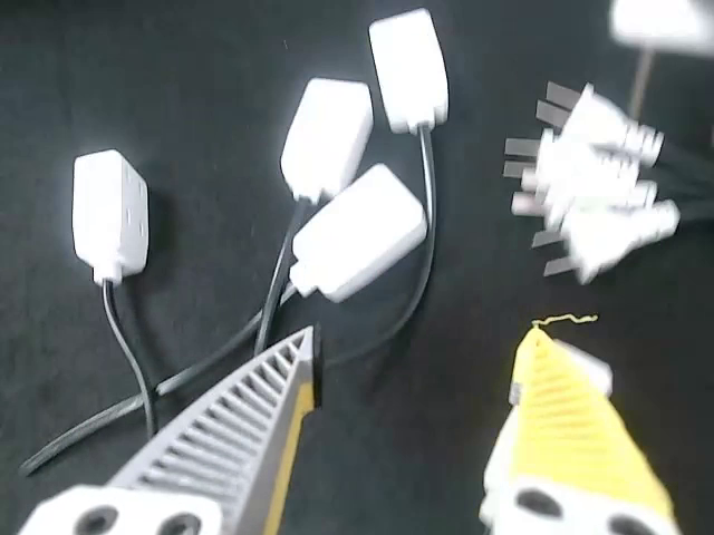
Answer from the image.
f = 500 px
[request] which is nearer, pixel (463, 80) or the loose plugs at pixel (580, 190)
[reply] loose plugs at pixel (580, 190)
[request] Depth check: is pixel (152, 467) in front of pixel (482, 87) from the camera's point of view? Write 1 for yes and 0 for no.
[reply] 1
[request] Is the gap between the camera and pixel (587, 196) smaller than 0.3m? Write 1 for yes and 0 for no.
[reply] 1
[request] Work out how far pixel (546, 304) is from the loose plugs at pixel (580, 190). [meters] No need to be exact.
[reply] 0.05
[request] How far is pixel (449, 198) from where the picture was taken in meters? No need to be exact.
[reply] 0.23
